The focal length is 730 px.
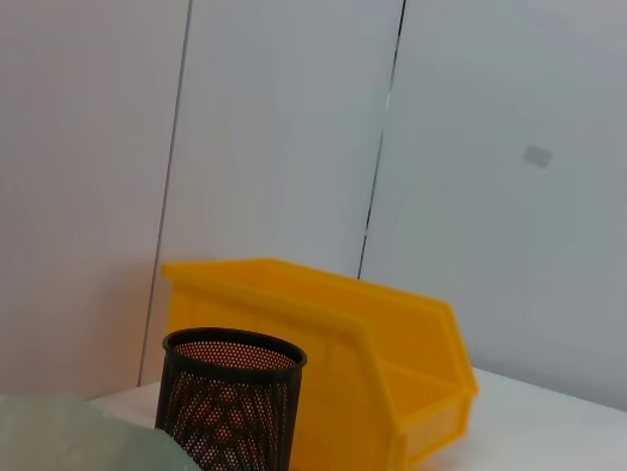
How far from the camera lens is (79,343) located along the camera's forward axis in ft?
1.844

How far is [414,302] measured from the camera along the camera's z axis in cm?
59.0

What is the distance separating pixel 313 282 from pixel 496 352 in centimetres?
35.9

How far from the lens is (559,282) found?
0.873m

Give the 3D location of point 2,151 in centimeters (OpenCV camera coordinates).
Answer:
(-20.0, -5.4, 47.0)

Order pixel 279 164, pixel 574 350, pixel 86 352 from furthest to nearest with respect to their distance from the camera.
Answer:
1. pixel 574 350
2. pixel 279 164
3. pixel 86 352

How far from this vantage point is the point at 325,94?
81.4 centimetres

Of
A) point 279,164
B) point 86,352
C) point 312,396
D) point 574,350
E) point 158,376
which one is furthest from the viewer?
point 574,350

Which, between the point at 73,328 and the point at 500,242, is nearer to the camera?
the point at 73,328

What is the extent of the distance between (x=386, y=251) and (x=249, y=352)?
1.738 ft

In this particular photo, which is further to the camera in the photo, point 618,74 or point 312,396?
point 618,74

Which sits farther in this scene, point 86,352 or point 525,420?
point 525,420

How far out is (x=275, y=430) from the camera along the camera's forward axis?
0.398 metres

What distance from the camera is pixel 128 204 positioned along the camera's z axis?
0.577 m

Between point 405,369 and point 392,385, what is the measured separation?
0.016 meters

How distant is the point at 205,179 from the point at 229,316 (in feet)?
0.560

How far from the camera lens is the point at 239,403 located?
38.4 cm

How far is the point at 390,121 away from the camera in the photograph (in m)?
0.953

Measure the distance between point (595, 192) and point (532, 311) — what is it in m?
0.157

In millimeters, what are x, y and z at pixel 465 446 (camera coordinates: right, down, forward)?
(128, 177, 622)

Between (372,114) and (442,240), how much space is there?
0.600ft

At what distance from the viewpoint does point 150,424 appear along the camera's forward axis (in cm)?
55.7

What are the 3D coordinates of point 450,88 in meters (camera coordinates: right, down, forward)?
(0.171, -0.185, 0.920)
